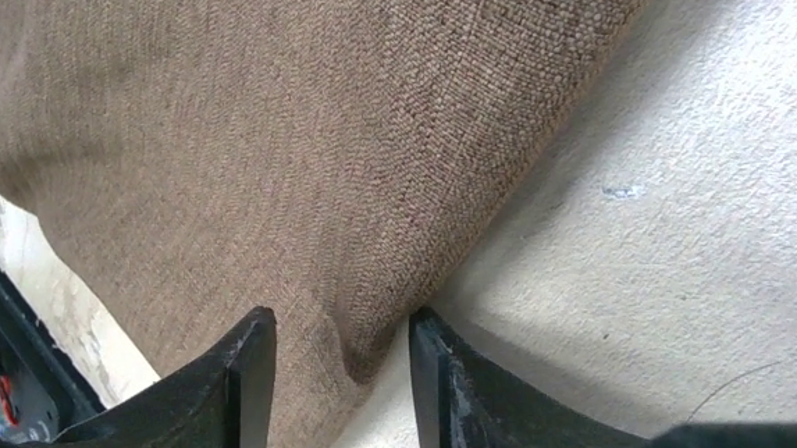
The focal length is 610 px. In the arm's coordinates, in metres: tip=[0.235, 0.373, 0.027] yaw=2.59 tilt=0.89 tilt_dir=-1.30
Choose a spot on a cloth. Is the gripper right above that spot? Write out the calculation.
Cloth: at (262, 93)
Where the gripper would land: (357, 312)
Gap right in the picture ≈ -0.036 m
Gap up in the picture ≈ 0.052 m
Picture right, in the arm's axes = (cos(yaw), sin(yaw)) = (cos(2.59), sin(2.59)) = (-0.852, 0.524)
Picture up, in the arm's axes = (-sin(yaw), cos(yaw)) = (-0.524, -0.852)
Move = gap right × picture right + gap up × picture up = -0.036 × (-0.852, 0.524) + 0.052 × (-0.524, -0.852) = (0.003, -0.063) m
Target = tip + move = (0.235, 0.373) + (0.003, -0.063) = (0.238, 0.310) m
Length of the move = √(0.003² + (-0.063)²) = 0.063 m
Lined up (within 0.02 m)? 0.063 ≥ 0.02, so no
